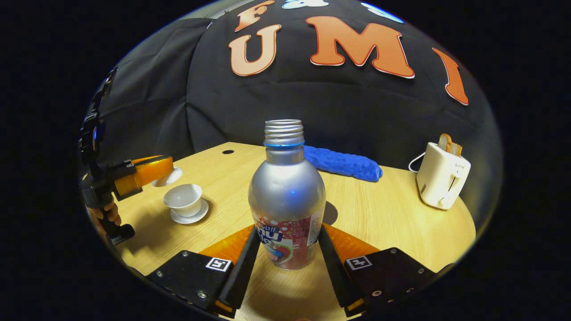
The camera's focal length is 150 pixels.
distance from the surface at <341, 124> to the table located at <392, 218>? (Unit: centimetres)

Approximately 39 centimetres.

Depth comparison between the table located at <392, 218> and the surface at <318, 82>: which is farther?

The surface at <318, 82>, it's more distant.

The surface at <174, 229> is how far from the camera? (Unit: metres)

The depth is 0.19 metres.

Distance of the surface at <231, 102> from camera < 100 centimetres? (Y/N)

Y

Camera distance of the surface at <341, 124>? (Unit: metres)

It's about 0.48 metres away.

